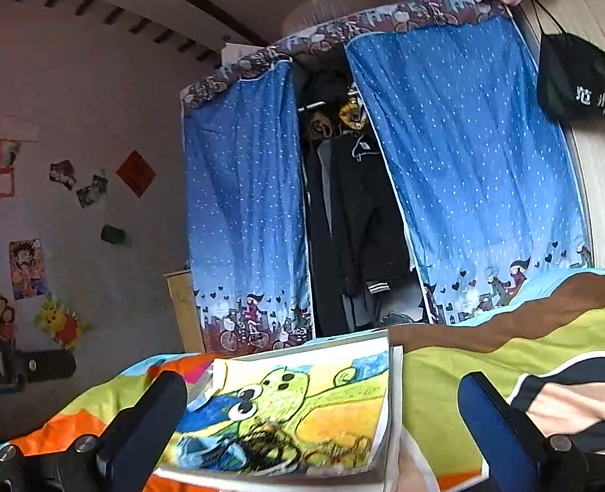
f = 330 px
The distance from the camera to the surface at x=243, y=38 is 316 centimetres.
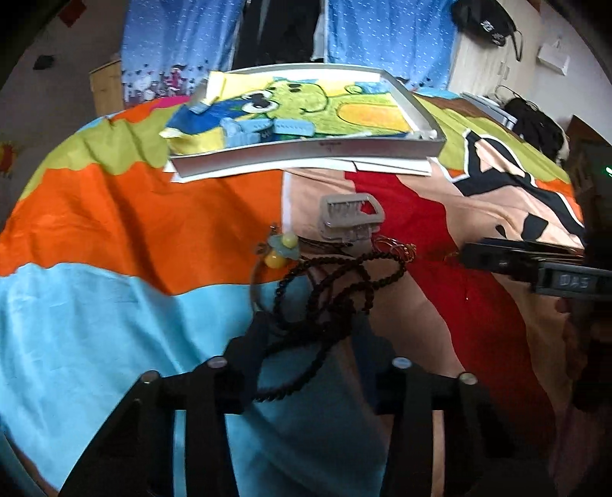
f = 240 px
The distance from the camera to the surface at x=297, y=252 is 16 centimetres.
